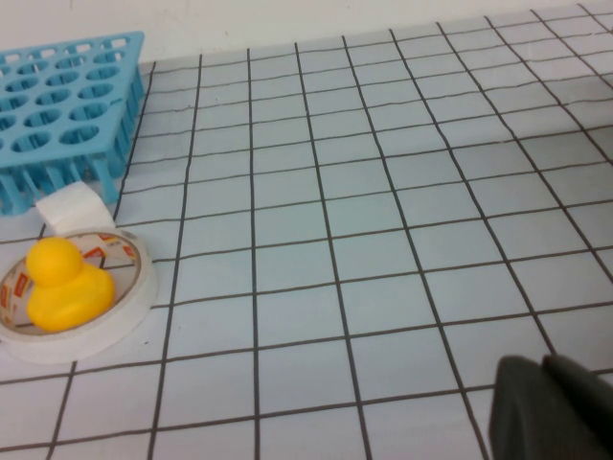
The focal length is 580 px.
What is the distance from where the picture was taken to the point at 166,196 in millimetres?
404

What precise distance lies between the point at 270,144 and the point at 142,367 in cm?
21.1

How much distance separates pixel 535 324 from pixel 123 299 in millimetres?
213

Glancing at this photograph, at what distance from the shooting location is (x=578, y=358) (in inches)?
10.98

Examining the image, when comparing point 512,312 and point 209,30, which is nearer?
point 512,312

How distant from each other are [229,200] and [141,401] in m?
0.158

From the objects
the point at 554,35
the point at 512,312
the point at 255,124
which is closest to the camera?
the point at 512,312

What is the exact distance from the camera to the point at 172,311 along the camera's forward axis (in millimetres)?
322

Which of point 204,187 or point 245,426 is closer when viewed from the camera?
point 245,426

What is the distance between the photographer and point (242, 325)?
31.0 centimetres

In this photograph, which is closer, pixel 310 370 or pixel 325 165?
pixel 310 370

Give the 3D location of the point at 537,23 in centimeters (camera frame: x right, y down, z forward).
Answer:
(23.0, -20.6, 56.1)

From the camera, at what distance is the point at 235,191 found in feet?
1.322

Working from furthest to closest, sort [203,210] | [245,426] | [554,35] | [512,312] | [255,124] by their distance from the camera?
[554,35]
[255,124]
[203,210]
[512,312]
[245,426]

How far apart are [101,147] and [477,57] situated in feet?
1.113

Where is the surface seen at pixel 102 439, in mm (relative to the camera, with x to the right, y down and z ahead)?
(-90, 92, 266)

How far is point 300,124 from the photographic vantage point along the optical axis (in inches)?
18.21

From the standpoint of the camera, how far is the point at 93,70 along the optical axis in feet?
1.478

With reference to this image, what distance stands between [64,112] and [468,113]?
29.9 cm

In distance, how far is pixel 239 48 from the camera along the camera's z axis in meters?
0.580

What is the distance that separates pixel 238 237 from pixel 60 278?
10.8 cm

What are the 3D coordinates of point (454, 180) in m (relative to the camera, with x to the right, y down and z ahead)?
(0.105, -0.038, 0.391)

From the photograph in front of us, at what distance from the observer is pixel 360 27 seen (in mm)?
581
